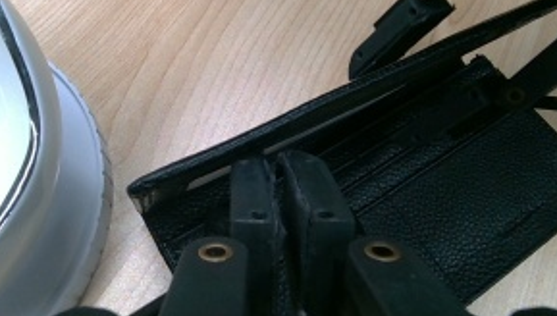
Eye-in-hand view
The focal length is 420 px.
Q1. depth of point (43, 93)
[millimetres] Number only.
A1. 114

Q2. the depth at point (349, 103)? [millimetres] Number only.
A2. 134

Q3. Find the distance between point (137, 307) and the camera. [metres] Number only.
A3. 0.160

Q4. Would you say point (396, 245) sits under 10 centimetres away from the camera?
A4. Yes.

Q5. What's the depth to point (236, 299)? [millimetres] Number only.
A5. 60

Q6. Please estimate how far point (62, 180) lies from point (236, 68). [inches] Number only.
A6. 4.0

